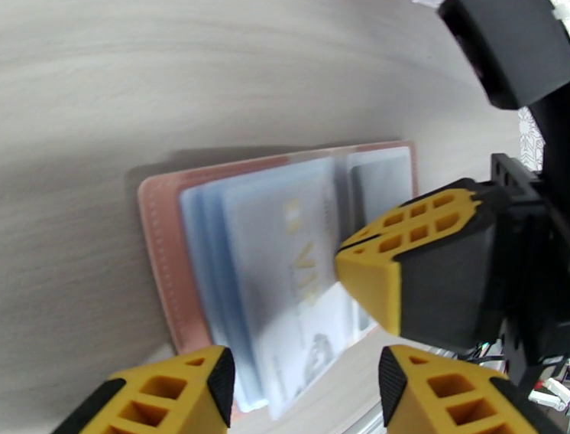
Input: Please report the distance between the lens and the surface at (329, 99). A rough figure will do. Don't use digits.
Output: Fourteen centimetres
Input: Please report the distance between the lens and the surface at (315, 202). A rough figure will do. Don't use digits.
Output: Twelve centimetres
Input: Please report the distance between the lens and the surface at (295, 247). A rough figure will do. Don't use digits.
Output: Twelve centimetres
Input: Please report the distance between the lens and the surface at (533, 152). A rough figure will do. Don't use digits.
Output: Fifty-two centimetres
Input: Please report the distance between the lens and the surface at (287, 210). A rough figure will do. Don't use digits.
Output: Twelve centimetres
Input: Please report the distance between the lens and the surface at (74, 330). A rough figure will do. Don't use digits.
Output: Eight centimetres
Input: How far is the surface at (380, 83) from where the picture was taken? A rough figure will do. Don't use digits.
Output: Seventeen centimetres
